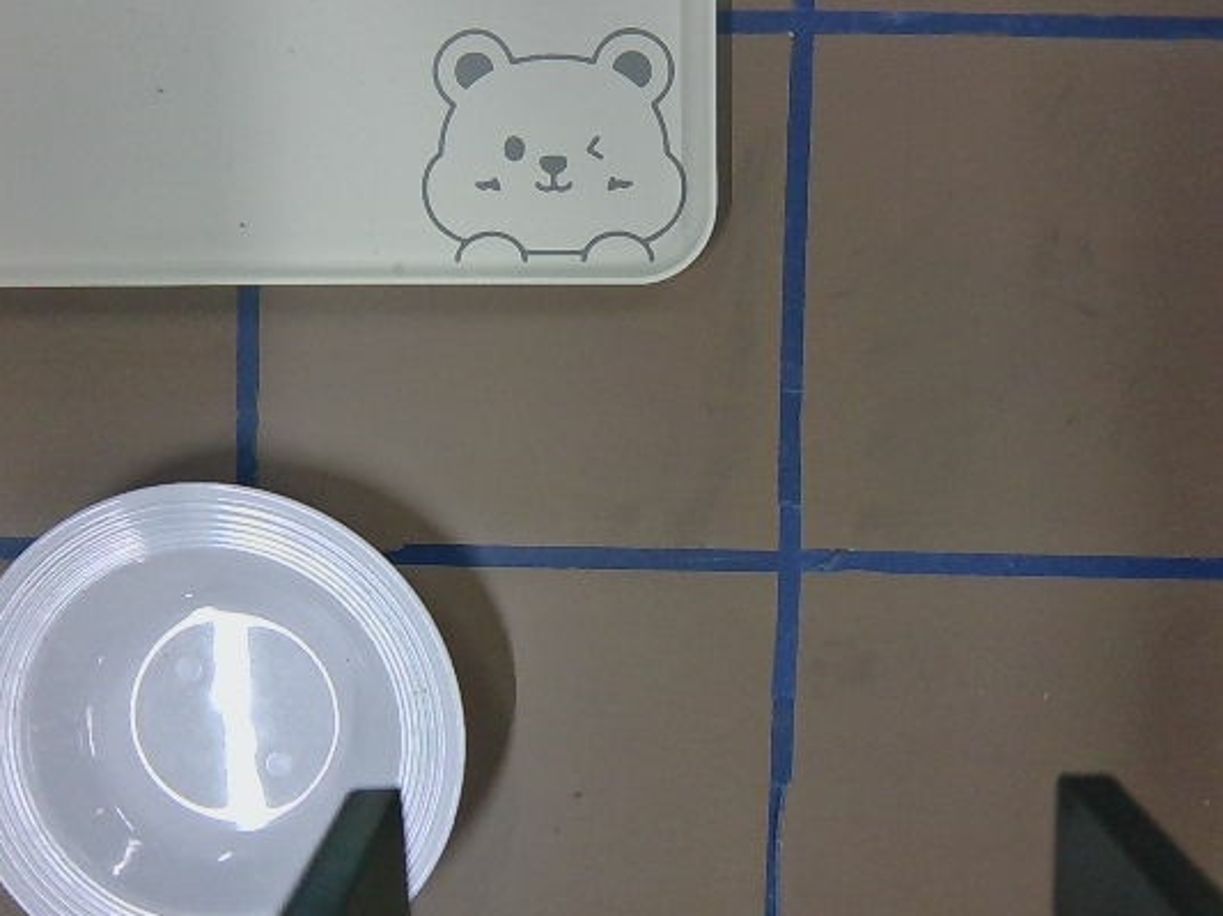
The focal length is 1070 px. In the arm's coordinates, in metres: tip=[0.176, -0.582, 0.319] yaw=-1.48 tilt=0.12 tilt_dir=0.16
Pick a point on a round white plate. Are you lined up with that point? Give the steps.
Round white plate: pixel (198, 662)
Going straight down, the gripper lands at: (681, 555)
Gap right in the image ≈ -0.217 m
Gap up in the image ≈ -0.043 m
Image right, in the arm's axes = (cos(yaw), sin(yaw)) = (cos(-1.48), sin(-1.48)) = (0.091, -0.996)
Image up, in the arm's axes = (-sin(yaw), cos(yaw)) = (0.996, 0.091)
Move = gap right * image right + gap up * image up = -0.217 * (0.091, -0.996) + (-0.043) * (0.996, 0.091) = (-0.063, 0.212) m
New position = tip + move = (0.176, -0.582) + (-0.063, 0.212) = (0.113, -0.370) m
Length of the move = sqrt((-0.063)^2 + 0.212^2) = 0.221 m
Lined up (within 0.02 m)? 0.221 >= 0.02, so no
